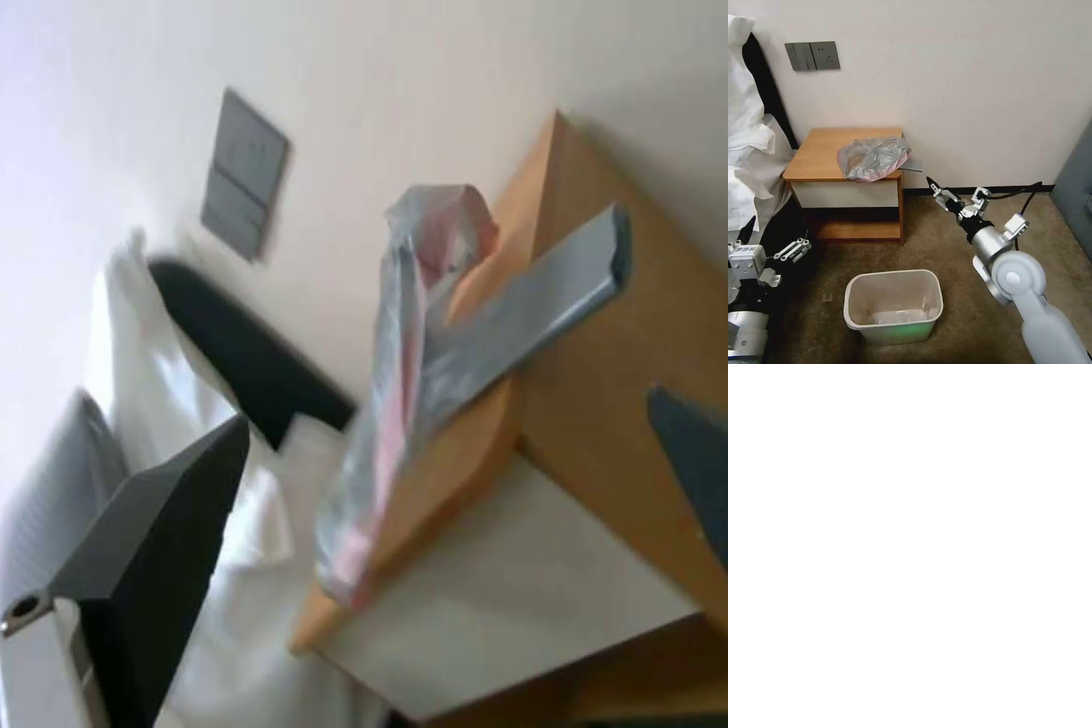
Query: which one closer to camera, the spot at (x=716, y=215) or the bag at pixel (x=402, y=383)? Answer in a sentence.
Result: Comparing the spot at (x=716, y=215) with the bag at pixel (x=402, y=383), the nearer to the camera is the bag at pixel (x=402, y=383).
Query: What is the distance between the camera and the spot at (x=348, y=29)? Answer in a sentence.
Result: Along the camera's viewing axis, the spot at (x=348, y=29) is 51.9 cm out.
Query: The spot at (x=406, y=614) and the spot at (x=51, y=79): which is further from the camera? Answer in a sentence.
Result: Of the spot at (x=406, y=614) and the spot at (x=51, y=79), the one with the larger depth is the spot at (x=51, y=79).
